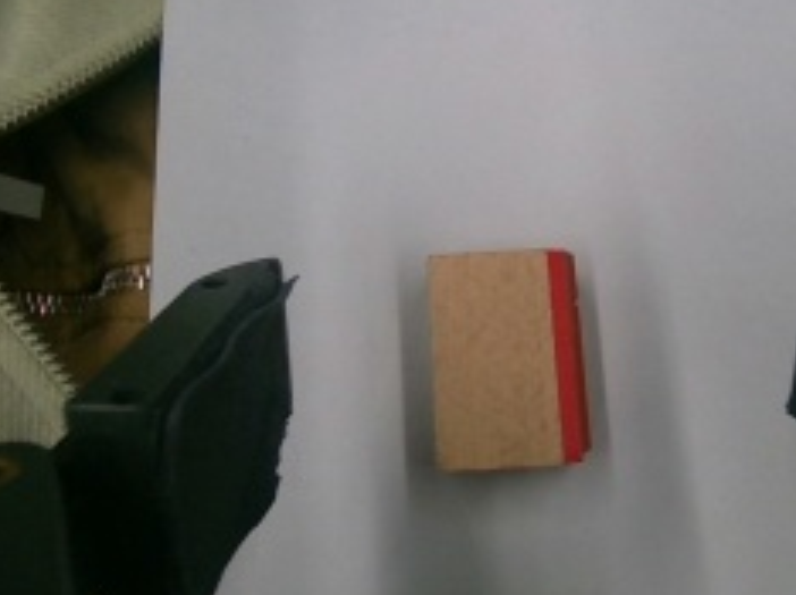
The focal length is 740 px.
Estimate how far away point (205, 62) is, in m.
0.15
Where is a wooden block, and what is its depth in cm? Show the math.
Pixel: (511, 402)
Edge pixels: (503, 251), (513, 465)
Span in the image = sqrt((513 - 503)^2 + (465 - 251)^2) = 214 px
True span: about 3.5 cm
Depth = focal length * true span / span in the image = 740 * 3.5 / 214 = 12.1 cm
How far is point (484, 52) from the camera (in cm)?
14.7
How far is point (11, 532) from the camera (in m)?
0.06
